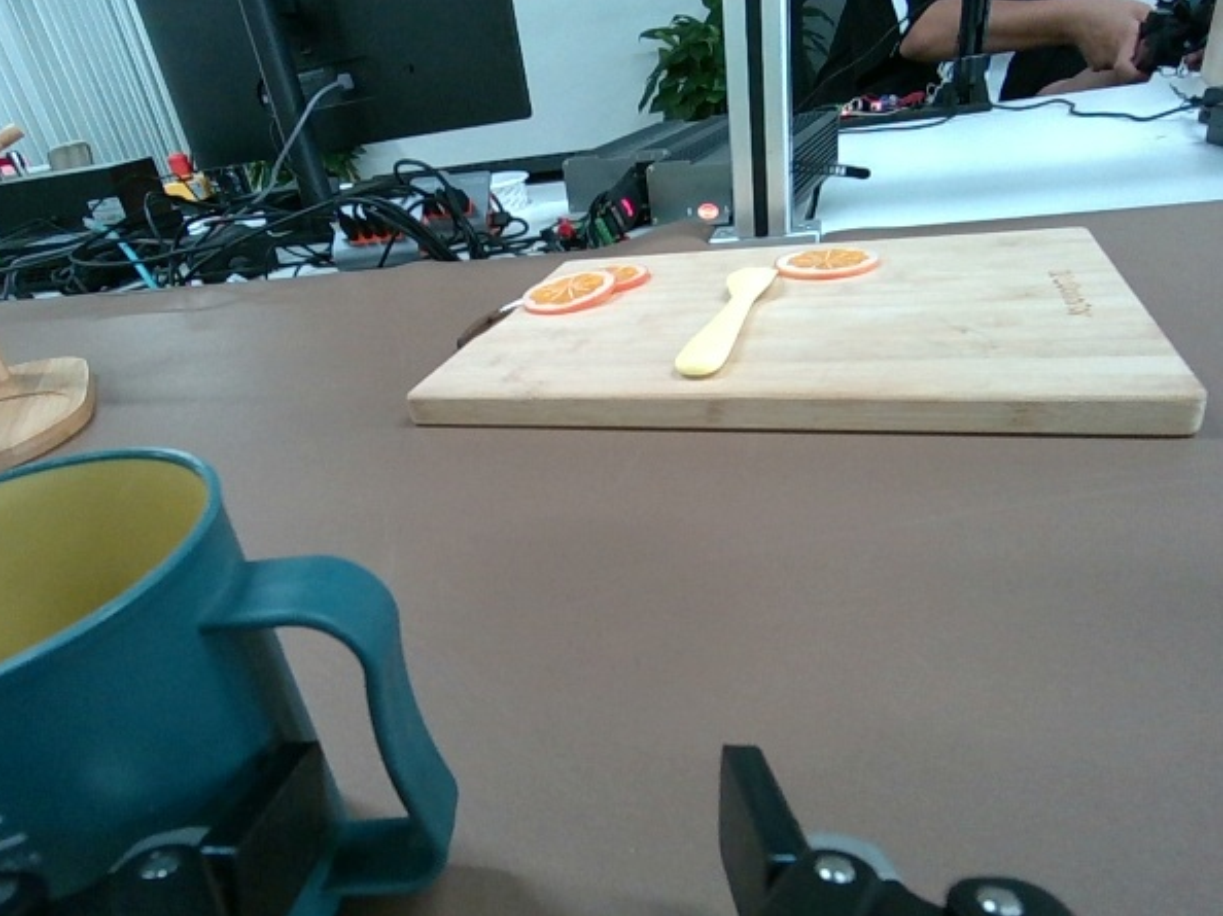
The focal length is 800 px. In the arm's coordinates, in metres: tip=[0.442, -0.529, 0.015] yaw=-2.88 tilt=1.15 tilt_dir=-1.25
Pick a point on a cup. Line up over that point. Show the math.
Cup: pixel (99, 680)
Going straight down, the gripper lands at: (540, 871)
Gap right in the picture: about -0.048 m
Gap up in the picture: about -0.025 m (measured parallel to the ground, though from here the point appears above the landing spot)
Picture right, in the arm's axes = (cos(yaw), sin(yaw)) = (cos(-2.88), sin(-2.88)) = (-0.966, -0.259)
Picture up, in the arm's axes = (-sin(yaw), cos(yaw)) = (0.259, -0.966)
Move = gap right * picture right + gap up * picture up = -0.048 * (-0.966, -0.259) + (-0.025) * (0.259, -0.966) = (0.040, 0.037) m
Goal = tip + move = (0.442, -0.529) + (0.040, 0.037) = (0.482, -0.492) m
Distance to move = sqrt(0.040^2 + 0.037^2) = 0.054 m
Lined up to begin with (within 0.02 m)? 0.054 >= 0.02, so no
